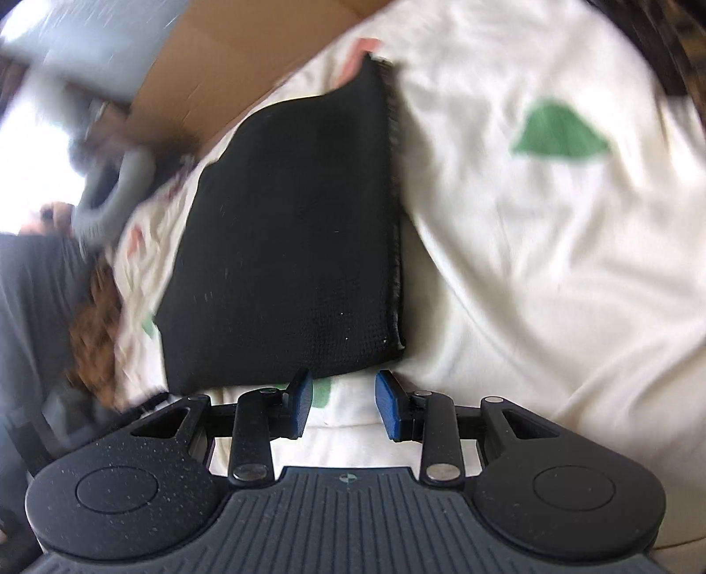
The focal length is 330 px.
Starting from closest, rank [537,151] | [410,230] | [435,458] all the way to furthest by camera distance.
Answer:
[435,458]
[537,151]
[410,230]

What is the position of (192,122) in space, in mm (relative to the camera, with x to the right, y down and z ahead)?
(-353, -396, 589)

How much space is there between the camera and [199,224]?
0.316 meters

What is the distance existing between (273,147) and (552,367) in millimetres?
251

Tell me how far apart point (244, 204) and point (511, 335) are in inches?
8.81

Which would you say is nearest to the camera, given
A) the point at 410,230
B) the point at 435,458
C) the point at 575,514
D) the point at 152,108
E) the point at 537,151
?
the point at 575,514

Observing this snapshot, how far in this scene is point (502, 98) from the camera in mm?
157

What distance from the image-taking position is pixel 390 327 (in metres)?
0.151

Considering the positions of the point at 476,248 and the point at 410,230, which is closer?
the point at 476,248

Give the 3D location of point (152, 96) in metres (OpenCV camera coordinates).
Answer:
(-0.417, -0.429, 0.494)

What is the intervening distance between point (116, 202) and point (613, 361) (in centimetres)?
81.6

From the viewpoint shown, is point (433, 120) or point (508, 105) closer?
point (508, 105)

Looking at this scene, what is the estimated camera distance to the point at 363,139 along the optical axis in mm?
200

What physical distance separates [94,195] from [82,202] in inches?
1.65

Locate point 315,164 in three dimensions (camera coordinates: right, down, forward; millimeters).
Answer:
(-25, -95, 215)

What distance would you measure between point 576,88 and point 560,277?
11.3cm

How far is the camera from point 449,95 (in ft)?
0.608

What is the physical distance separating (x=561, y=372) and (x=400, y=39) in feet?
1.009

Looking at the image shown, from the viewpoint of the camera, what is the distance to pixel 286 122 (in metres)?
0.247

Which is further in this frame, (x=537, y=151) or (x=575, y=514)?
(x=537, y=151)

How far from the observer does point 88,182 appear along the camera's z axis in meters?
0.619

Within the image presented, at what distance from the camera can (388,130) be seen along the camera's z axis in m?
0.192

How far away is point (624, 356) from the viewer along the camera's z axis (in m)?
0.092
